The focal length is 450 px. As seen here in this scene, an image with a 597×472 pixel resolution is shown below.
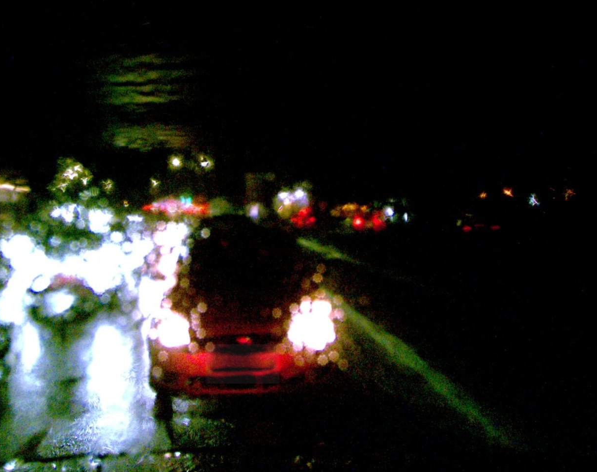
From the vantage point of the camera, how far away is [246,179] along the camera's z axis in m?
41.3

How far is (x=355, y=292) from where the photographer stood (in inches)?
347

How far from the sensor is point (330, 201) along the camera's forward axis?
75.0 m

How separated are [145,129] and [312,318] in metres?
14.9

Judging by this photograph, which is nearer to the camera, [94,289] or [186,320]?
[186,320]

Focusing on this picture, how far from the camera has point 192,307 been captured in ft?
13.0

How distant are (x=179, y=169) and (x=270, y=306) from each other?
77.2 meters

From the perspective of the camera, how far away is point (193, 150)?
72.9ft

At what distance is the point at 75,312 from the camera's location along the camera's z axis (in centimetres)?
777

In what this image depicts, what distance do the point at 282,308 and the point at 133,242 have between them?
7913 mm

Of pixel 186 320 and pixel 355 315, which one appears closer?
pixel 186 320

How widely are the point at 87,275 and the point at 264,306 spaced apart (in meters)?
5.16

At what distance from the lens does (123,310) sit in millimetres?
8053

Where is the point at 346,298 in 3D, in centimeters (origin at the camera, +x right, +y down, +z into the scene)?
(84, 111, 815)

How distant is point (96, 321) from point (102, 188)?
2799 inches

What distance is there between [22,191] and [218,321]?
79.8 ft

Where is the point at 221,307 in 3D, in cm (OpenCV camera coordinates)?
(-70, 64, 401)

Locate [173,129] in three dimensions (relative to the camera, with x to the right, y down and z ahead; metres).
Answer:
(-4.85, -4.14, 16.79)

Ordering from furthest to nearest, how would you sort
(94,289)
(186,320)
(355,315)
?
(94,289) > (355,315) > (186,320)

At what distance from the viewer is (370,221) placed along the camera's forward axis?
31.2 metres

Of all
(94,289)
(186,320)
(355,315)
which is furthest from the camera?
(94,289)

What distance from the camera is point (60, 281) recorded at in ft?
25.2
